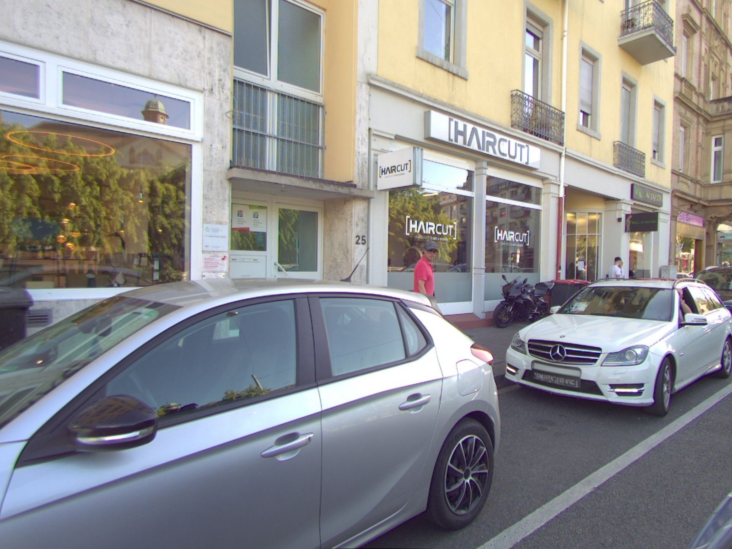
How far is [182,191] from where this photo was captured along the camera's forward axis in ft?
22.2

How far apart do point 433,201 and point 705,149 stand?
13.9m

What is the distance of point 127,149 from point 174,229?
3.25 metres

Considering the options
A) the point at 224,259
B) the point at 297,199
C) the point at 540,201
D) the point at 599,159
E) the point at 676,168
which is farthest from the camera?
the point at 676,168

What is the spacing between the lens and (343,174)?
7863mm

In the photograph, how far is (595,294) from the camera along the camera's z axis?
7.06 meters

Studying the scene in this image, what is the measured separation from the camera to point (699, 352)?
18.2ft

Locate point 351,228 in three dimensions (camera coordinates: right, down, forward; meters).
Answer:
(-0.25, -0.76, 7.76)

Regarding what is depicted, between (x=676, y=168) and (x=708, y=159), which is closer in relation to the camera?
(x=676, y=168)

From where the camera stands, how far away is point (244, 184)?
705 centimetres

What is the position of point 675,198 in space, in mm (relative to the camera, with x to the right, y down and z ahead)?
(12421, -2948, 17847)

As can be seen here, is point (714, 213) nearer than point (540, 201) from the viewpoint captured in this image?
No

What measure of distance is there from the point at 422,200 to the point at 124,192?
958cm

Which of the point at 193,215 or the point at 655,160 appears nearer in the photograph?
the point at 193,215

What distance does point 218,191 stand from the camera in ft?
20.3

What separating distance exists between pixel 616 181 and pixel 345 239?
35.5ft

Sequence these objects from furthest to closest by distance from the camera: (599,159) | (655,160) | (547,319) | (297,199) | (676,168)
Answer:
(676,168), (655,160), (599,159), (297,199), (547,319)

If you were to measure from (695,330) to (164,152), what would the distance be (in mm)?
8156

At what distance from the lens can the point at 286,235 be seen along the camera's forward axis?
31.0ft

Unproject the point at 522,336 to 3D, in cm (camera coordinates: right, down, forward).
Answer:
(197, 76, 570)

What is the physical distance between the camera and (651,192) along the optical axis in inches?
633

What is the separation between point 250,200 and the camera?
24.4ft

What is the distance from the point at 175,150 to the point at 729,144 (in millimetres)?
23757
